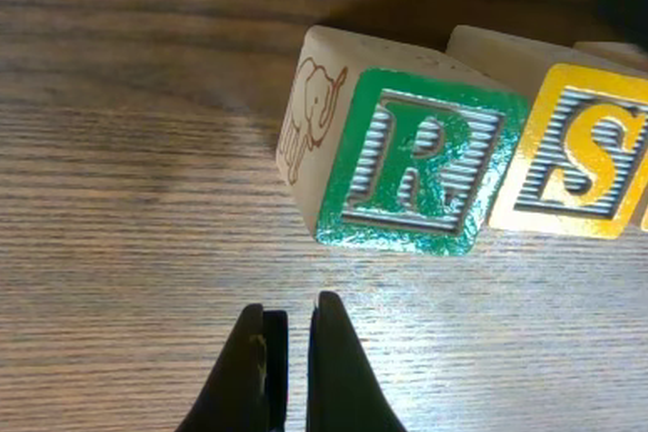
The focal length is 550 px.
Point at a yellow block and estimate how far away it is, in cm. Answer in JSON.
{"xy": [605, 114], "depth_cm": 9.0}
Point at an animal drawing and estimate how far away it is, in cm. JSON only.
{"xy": [315, 91], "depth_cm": 9.5}
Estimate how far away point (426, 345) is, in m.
0.145
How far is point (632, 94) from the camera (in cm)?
9.0
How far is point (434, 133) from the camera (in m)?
0.085
